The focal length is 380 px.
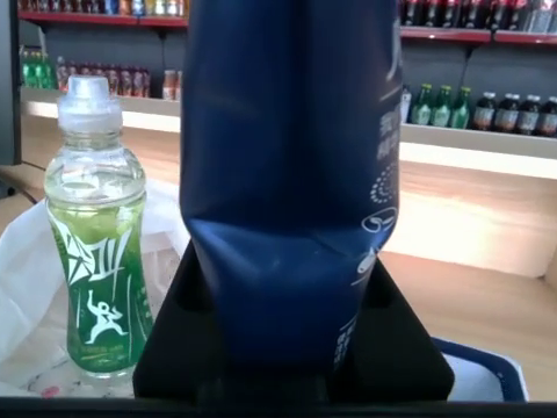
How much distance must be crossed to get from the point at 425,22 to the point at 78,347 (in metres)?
1.893

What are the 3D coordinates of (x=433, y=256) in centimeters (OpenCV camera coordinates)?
(21.2, 6.6, 54.9)

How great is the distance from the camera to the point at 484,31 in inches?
65.74

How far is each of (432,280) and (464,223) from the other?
3.57 inches

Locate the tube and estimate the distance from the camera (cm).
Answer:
(287, 174), 5.2 cm

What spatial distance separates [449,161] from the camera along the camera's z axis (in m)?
0.407

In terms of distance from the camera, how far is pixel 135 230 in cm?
25.7

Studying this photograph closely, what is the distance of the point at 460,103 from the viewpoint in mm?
1778

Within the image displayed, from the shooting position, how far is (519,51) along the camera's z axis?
1782 millimetres

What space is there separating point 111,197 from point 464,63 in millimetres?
2017

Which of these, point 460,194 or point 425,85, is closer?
point 460,194

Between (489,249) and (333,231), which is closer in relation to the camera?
(333,231)

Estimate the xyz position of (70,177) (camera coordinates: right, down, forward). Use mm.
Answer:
(-128, -20, 223)

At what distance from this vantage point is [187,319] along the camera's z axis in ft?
0.251

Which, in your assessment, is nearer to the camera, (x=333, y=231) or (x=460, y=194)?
(x=333, y=231)

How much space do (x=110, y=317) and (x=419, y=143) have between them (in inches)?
13.19

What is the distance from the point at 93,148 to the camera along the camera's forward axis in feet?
0.748

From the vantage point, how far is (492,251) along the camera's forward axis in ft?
1.741
